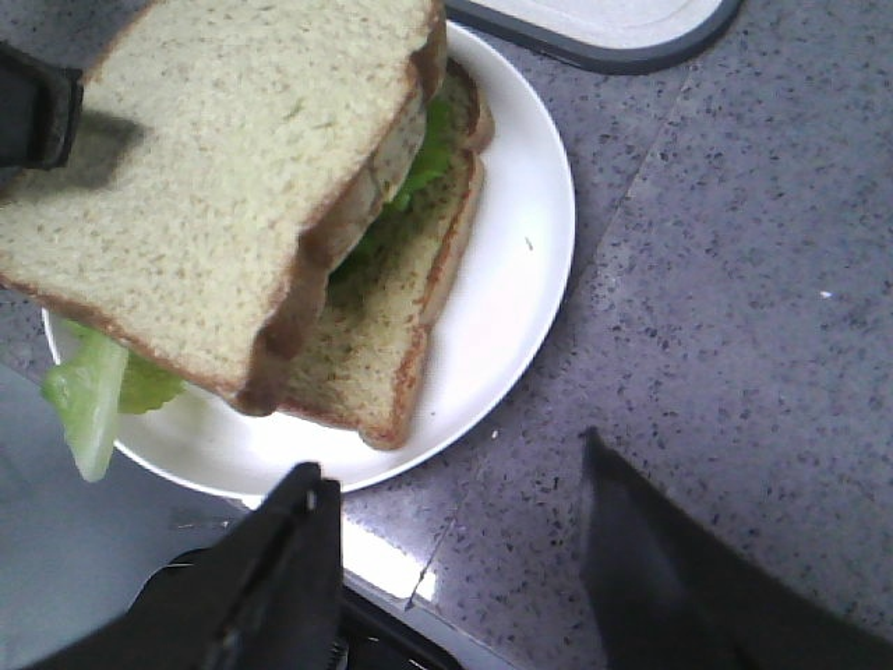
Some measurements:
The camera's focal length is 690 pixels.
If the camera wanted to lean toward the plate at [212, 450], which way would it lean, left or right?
left

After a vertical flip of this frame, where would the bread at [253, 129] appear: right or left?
left

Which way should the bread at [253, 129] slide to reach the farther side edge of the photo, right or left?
right

